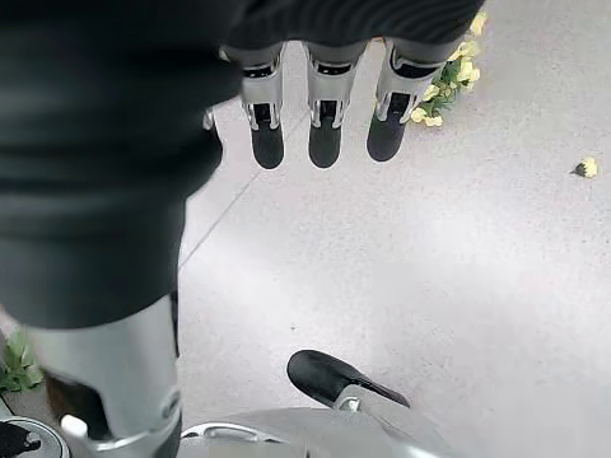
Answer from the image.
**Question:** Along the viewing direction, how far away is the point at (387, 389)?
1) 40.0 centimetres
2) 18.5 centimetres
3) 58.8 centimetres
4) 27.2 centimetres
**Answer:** 3

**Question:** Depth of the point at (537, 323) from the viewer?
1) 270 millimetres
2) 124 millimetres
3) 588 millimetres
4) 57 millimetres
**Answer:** 3

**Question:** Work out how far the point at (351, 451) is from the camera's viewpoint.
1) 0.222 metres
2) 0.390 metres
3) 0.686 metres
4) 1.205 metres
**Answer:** 1

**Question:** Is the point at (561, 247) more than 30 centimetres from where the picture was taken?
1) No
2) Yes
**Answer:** 2

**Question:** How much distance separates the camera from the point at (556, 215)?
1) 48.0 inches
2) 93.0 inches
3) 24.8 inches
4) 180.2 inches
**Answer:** 3

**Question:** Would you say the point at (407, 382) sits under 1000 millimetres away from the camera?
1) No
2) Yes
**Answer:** 2

